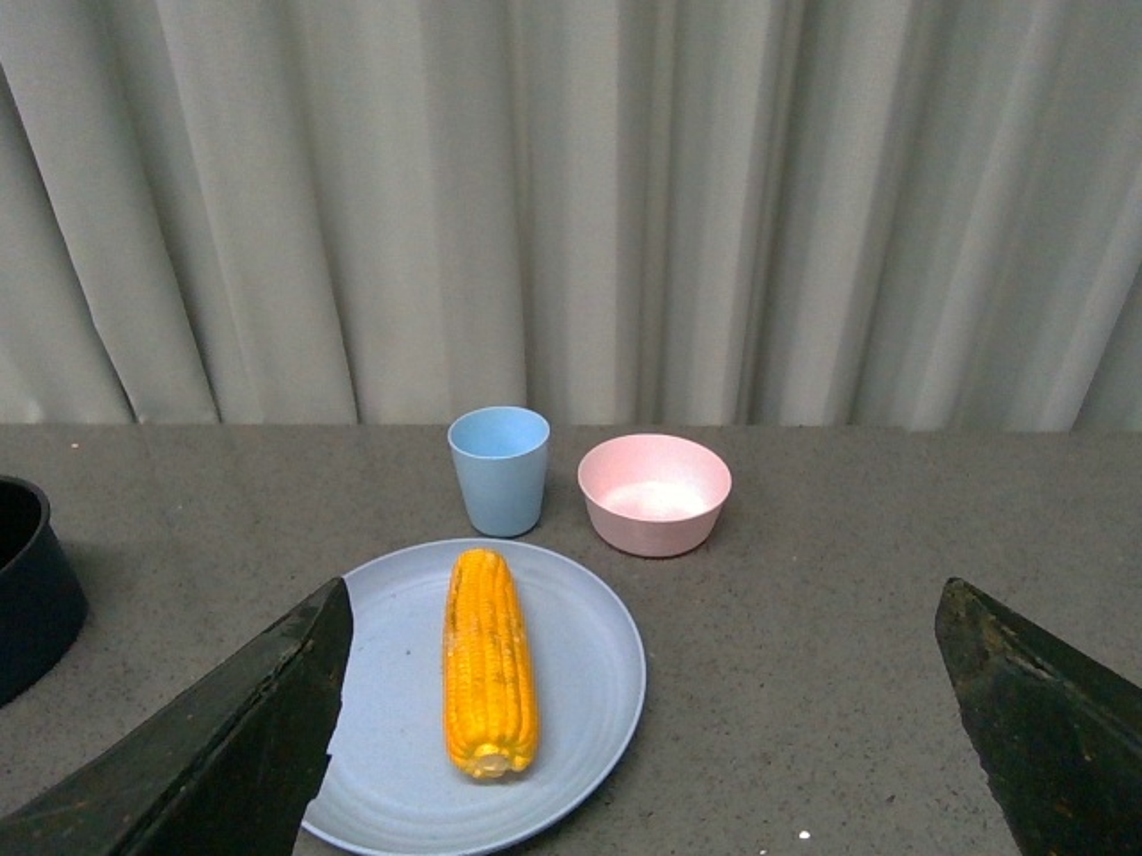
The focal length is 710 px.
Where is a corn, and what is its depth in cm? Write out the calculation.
Position in the image: (489, 687)
Edge pixels: (443, 668), (528, 657)
Size in the image = √((528 − 443)² + (668 − 657)²) = 86 px
Physical size ≈ 4.7 cm
Depth = focal length × physical size / size in the image = 710 × 4.7 / 86 = 38.8 cm
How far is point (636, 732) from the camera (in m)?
0.408
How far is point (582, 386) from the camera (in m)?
0.712
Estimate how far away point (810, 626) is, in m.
0.476
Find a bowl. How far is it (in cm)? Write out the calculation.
Position in the image: (655, 489)
Edge pixels: (586, 495), (727, 495)
Size in the image = 727 − 586 = 141 px
Physical size ≈ 11.3 cm
Depth = focal length × physical size / size in the image = 710 × 11.3 / 141 = 56.9 cm
